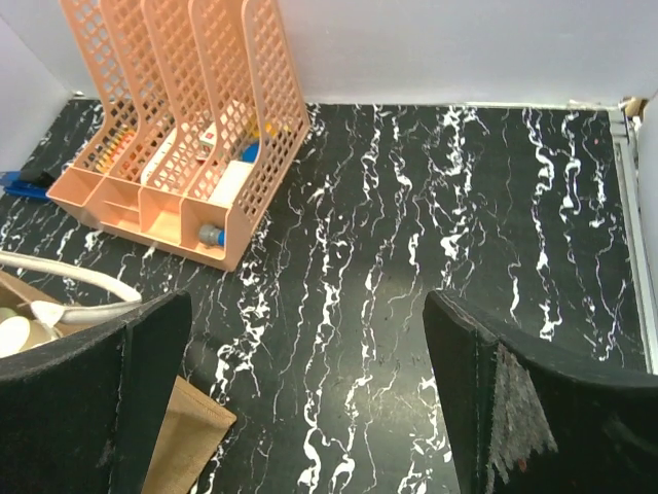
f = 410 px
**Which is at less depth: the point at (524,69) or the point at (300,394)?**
The point at (300,394), I think.

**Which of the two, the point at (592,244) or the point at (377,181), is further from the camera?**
The point at (377,181).

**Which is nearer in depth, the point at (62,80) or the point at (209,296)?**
The point at (209,296) is in front.

